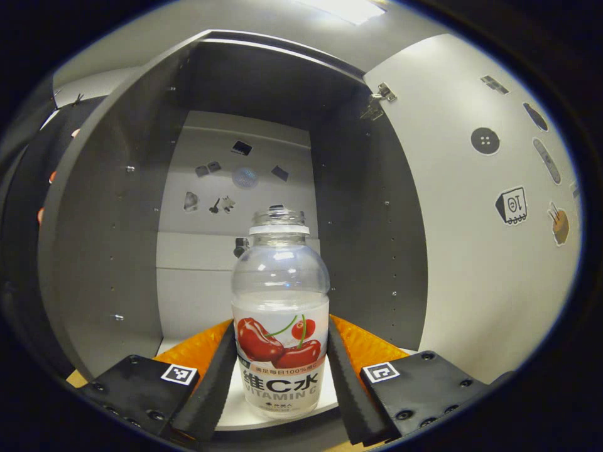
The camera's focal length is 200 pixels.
Let me know how far beyond the bottle at (x=281, y=314) the point at (x=184, y=280) sits along the viewing direction.
22.3 centimeters.

Find the depth of the point at (x=286, y=85).
33.8 centimeters.

Which one is farther, camera-wise: the point at (x=202, y=176) or the point at (x=165, y=245)?
The point at (x=202, y=176).

How much farther than the point at (x=298, y=215) is the point at (x=146, y=230) from the camera?
10.1 centimeters.

distance camera the point at (x=285, y=318)
9.4 centimeters.

